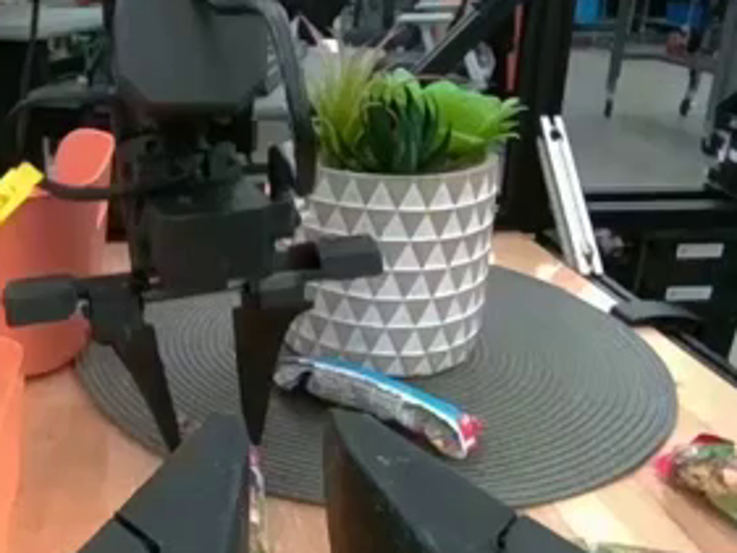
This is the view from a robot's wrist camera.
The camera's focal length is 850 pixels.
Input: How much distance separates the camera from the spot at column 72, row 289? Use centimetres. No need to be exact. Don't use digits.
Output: thirty-six centimetres
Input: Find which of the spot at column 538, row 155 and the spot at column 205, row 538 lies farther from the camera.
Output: the spot at column 538, row 155
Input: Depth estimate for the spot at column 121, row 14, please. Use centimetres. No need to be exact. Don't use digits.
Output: thirty-one centimetres
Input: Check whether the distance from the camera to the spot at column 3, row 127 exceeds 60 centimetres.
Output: yes
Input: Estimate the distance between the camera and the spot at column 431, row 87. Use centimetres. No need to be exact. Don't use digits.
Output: fifty-three centimetres
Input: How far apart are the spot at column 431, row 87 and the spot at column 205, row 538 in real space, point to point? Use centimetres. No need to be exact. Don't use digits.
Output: forty-eight centimetres
